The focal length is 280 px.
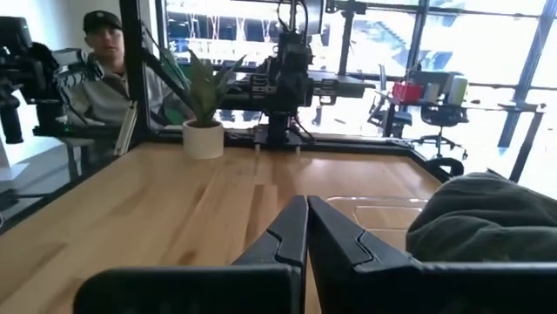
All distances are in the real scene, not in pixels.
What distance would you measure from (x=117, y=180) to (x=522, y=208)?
1.912 feet

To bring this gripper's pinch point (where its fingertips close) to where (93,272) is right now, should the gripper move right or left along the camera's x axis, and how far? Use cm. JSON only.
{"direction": "left", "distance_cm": 22.4}

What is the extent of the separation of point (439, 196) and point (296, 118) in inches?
22.54

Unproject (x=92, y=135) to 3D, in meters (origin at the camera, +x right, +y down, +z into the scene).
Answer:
(-0.532, -0.061, 0.776)

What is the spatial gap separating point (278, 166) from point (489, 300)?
1.993 ft

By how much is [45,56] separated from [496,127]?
3941 mm

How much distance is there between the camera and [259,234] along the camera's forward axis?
1.310ft

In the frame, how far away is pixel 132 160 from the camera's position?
624mm

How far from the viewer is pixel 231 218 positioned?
433 mm

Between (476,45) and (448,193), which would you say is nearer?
(448,193)

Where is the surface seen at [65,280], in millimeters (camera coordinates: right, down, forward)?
(-236, 133, 300)

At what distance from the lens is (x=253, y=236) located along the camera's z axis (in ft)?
1.286

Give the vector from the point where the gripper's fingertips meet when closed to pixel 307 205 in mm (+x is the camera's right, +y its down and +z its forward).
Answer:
(-2, -3, -16)

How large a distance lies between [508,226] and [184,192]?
0.457m

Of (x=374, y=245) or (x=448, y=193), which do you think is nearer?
(x=374, y=245)

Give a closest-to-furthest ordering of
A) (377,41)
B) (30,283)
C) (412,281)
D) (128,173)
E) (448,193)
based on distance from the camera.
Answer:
(412,281) < (448,193) < (30,283) < (128,173) < (377,41)

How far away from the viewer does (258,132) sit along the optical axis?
0.808 metres

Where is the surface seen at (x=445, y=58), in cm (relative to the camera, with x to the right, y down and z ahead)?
(177.3, -108.6, 303.0)

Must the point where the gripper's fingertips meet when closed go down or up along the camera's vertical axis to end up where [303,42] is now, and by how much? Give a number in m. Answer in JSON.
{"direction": "up", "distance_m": 0.265}

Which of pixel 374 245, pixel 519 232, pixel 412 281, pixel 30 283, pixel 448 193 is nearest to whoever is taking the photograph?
pixel 412 281

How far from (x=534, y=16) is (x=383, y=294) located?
158.20 inches

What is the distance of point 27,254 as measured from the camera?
0.334 m

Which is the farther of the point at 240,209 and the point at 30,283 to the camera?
the point at 240,209

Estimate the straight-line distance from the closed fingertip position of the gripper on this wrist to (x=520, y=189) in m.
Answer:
0.188

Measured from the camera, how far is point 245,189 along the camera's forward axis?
1.711 ft

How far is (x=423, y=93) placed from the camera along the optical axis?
2907 millimetres

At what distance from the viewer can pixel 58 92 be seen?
0.718 m
